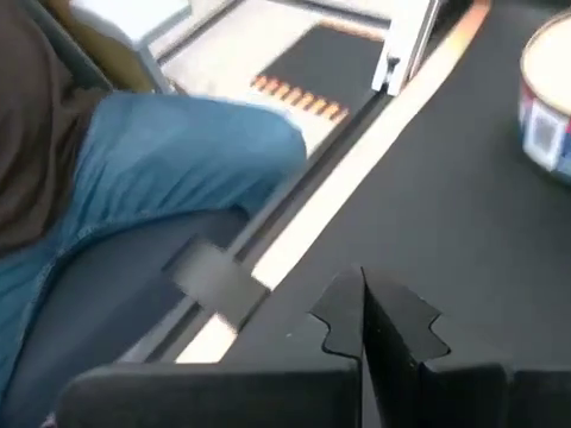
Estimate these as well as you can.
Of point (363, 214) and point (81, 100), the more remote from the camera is point (81, 100).
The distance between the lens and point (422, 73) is 9 inches.
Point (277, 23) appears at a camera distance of 72 inches.
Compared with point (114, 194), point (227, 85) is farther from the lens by 44 inches.
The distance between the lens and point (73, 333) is 20 inches.
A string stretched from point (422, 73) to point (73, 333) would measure 20 inches.
